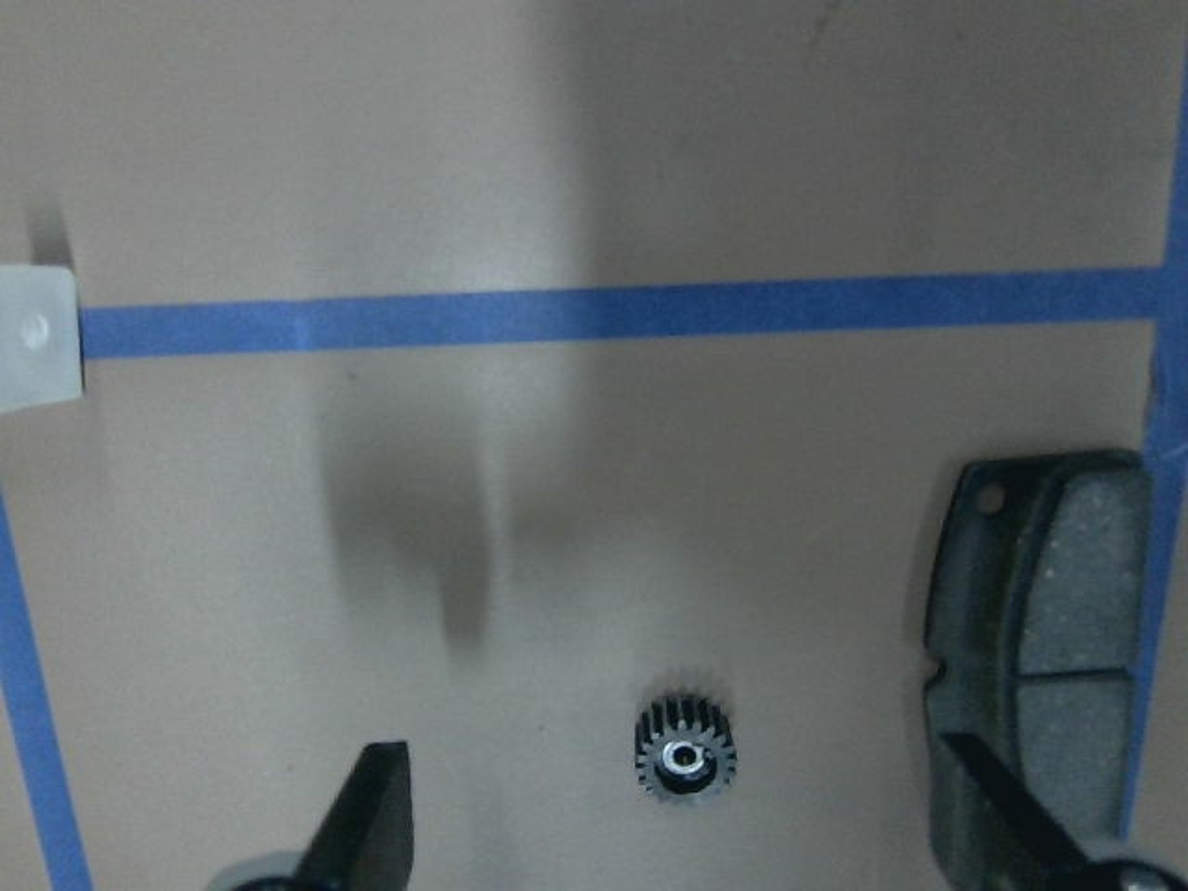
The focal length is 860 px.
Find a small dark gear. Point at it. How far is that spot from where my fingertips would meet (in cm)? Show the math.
Where the fingertips would meet: pixel (665, 757), depth ≈ 16.0 cm
Small dark gear: pixel (687, 756), depth ≈ 18.9 cm
Ahead = object depth − fingertip depth = 18.9 − 16.0 = 2.9 cm
Right of the fingertips ≈ 0.7 cm
Down from the fingertips ≈ 1.0 cm
Total distance = √(ahead² + right² + down²) = √(2.9² + 0.7² + 1.0²) = 3.1 cm
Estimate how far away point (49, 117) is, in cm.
15.8
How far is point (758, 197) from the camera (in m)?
0.16
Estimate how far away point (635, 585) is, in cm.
18.2
